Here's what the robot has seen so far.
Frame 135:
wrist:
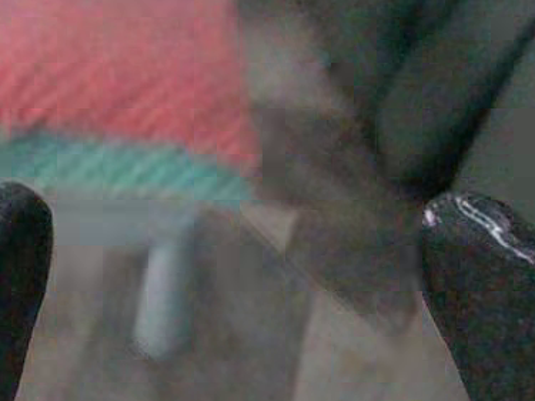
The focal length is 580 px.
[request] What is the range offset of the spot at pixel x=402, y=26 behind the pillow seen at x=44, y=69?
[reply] 495 mm
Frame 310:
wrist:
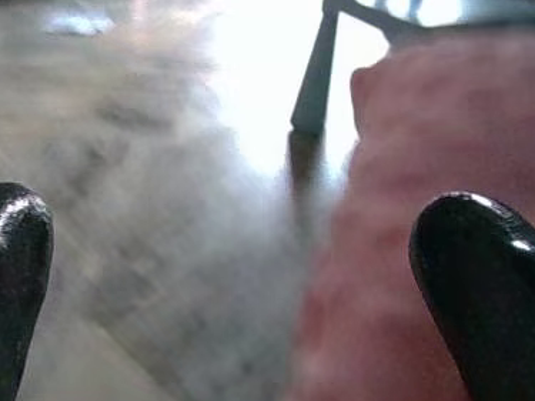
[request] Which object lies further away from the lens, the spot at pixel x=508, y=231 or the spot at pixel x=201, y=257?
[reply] the spot at pixel x=201, y=257
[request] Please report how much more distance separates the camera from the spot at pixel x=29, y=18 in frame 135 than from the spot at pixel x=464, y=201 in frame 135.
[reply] 472 mm
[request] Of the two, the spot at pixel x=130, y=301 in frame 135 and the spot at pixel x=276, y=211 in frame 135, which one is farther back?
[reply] the spot at pixel x=276, y=211 in frame 135
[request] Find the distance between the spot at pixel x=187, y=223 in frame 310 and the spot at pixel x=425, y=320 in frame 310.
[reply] 786 mm
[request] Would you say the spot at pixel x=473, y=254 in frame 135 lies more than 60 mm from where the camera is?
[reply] yes
